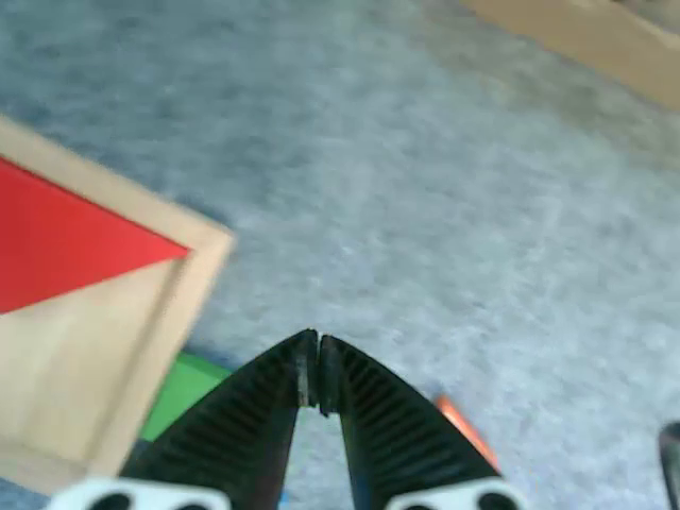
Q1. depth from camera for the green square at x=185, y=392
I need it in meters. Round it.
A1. 0.17 meters.

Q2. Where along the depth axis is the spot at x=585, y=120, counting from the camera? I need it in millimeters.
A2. It's 166 millimeters away.

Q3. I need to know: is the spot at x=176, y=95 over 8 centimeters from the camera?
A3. Yep

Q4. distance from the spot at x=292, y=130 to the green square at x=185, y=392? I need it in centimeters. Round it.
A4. About 10 centimeters apart.

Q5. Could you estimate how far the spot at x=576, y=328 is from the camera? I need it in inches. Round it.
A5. Maybe 7 inches.

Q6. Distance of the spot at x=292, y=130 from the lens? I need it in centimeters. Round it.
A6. 16 centimeters or so.

